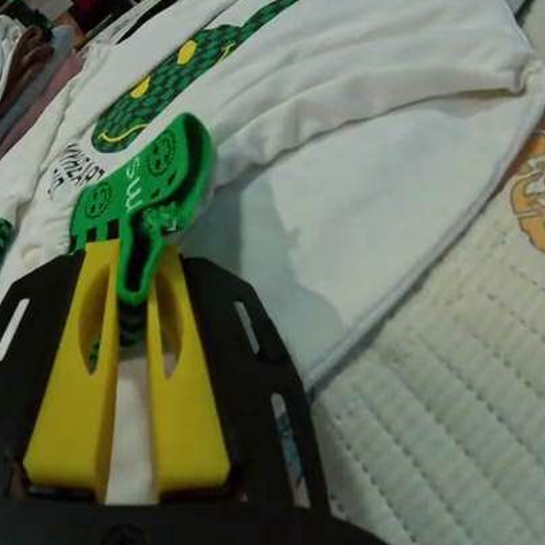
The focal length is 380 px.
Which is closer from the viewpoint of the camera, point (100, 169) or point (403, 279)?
point (403, 279)

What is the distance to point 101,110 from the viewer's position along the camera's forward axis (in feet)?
1.945

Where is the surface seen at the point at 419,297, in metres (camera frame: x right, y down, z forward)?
(0.086, 0.014, 0.221)

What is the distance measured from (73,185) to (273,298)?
38.6 centimetres

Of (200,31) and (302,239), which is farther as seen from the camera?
(200,31)

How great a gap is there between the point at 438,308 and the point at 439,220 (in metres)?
0.054

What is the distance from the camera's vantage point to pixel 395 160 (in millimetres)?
268

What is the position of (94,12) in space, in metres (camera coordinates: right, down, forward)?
(-1.594, -2.695, 3.037)

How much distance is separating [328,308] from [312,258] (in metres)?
0.038

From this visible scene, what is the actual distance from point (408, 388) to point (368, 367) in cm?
2.6

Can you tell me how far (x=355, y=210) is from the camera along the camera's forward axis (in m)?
0.262

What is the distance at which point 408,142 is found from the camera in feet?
0.889

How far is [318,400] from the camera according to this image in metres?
0.214

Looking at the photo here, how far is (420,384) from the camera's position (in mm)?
198

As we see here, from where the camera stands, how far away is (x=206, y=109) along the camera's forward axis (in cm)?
37.6

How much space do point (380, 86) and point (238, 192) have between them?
0.481ft

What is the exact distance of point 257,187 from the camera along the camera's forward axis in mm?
313

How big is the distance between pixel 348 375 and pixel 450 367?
0.056 meters

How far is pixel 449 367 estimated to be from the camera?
196 mm

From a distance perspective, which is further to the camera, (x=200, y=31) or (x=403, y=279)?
(x=200, y=31)

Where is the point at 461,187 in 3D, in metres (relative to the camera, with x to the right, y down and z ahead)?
(0.123, -0.050, 0.236)
